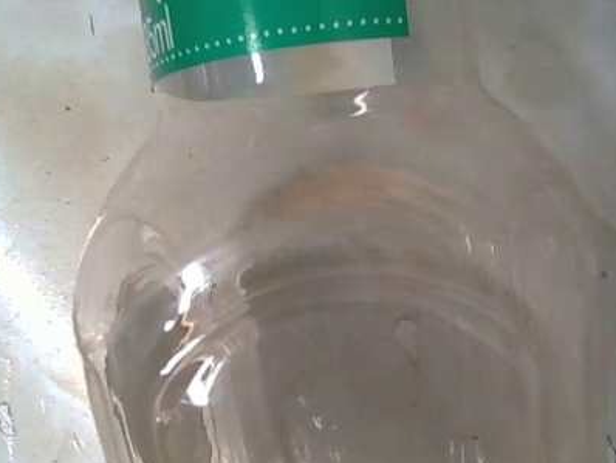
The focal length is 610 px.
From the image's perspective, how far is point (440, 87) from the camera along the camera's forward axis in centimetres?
11.4

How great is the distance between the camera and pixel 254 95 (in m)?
0.12

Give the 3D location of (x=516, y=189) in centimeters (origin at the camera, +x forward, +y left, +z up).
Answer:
(11.5, -4.0, 0.8)

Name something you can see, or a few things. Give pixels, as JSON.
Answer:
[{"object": "clear green-label bottle", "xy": [349, 364]}]

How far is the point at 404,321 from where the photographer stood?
0.12 metres

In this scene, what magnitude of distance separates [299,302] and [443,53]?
54 mm

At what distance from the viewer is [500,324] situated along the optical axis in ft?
0.38

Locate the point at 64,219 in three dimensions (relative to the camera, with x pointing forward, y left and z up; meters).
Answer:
(0.118, 0.045, 0.002)

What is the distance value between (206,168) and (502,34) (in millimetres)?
60

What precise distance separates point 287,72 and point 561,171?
0.182ft

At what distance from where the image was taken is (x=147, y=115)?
11.6 centimetres

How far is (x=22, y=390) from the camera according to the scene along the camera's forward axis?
0.12 m

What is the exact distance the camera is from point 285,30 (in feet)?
0.29

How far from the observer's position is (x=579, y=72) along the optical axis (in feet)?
0.37

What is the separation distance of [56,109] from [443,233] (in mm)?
74
